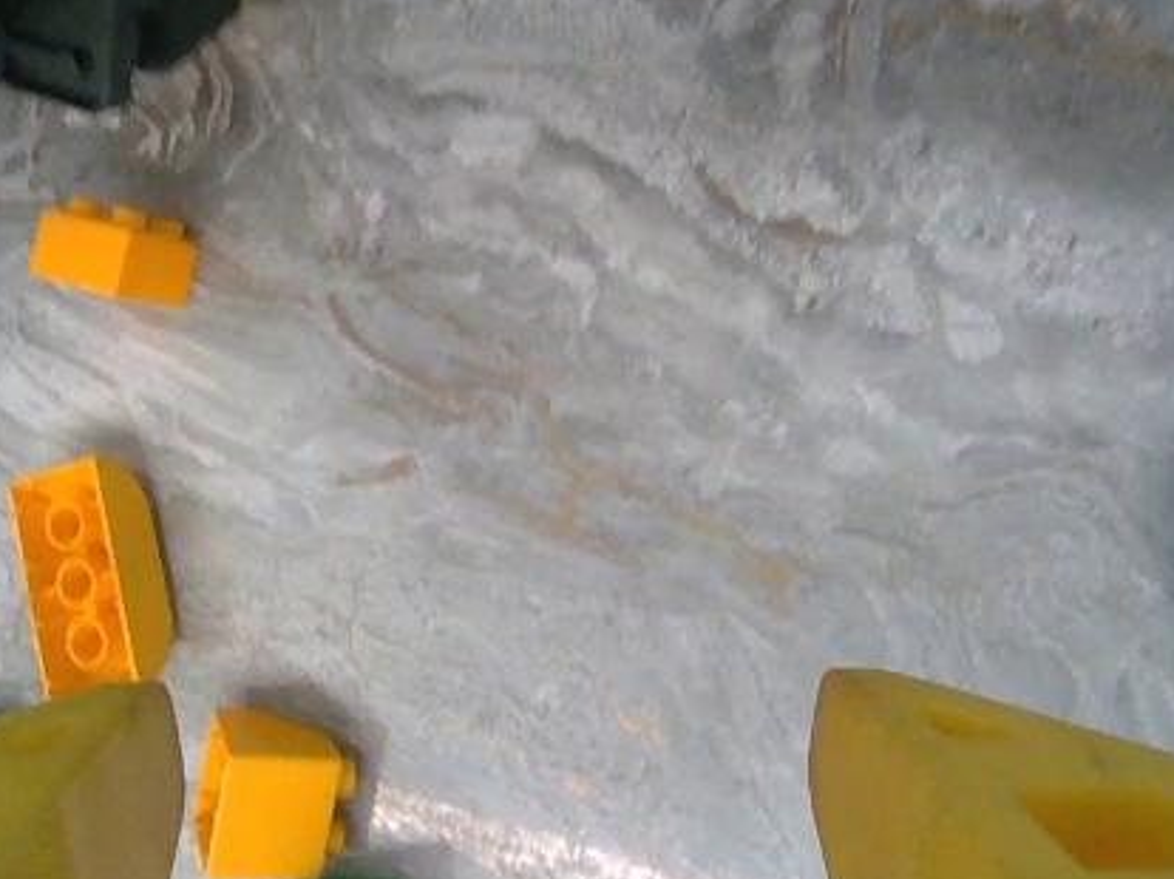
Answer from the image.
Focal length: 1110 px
(1) How wide should I open the fingers to get around the smaller orange brick @ 106,250? Reply in plain English.
Solution: The true width of the smaller orange brick @ 106,250 is 2.5 centimeters.
(2) Estimate the physical length of the smaller orange brick @ 106,250 from the picture. Reply in plain English.
Solution: The span of the smaller orange brick @ 106,250 along its longest direction is 4.2 centimeters.
(3) What is the direct line distance between the orange-yellow cube @ 276,775 and the smaller orange brick @ 106,250? Reply in plain English.
Solution: Measured in 3D, the distance from the orange-yellow cube @ 276,775 to the smaller orange brick @ 106,250 is 14.1 centimeters.
(4) Tell me the distance from the viewpoint to the orange-yellow cube @ 276,775. Reply in plain English.
Solution: The distance between the lens and the orange-yellow cube @ 276,775 is 27.0 centimeters.
